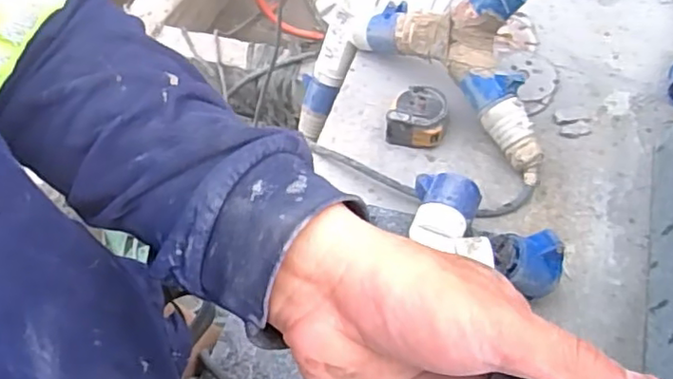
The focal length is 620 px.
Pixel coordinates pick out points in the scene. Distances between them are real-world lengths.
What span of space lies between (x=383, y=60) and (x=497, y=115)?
19.6 cm

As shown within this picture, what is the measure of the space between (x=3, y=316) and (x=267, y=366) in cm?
33.1

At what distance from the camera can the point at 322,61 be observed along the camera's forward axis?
33.84 inches

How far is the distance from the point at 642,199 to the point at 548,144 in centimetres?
11.8

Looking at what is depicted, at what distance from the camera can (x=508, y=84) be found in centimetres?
66.8

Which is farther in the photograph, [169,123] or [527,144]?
[527,144]

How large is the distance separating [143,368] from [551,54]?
649mm

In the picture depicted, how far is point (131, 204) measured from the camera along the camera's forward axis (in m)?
0.276

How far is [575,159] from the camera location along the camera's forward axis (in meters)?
0.698

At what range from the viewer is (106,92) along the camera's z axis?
28.8 centimetres

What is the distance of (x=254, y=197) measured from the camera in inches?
9.68

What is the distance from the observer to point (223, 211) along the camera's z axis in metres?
0.249

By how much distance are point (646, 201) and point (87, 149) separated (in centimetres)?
58.2

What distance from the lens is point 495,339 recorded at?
20.7cm

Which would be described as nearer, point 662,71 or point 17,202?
point 17,202

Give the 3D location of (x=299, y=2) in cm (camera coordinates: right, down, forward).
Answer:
(-11.7, -59.9, 197.9)

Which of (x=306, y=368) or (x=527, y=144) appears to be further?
(x=527, y=144)

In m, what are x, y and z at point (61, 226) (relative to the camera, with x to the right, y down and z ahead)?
(-0.120, 0.016, 0.272)

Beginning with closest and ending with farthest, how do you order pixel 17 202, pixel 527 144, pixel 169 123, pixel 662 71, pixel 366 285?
pixel 366 285, pixel 17 202, pixel 169 123, pixel 527 144, pixel 662 71

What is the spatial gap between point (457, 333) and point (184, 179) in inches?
5.08

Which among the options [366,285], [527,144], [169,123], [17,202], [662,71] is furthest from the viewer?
[662,71]

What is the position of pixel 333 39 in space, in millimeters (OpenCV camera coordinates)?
(-4, -205, 843)

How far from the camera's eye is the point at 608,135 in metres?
0.718
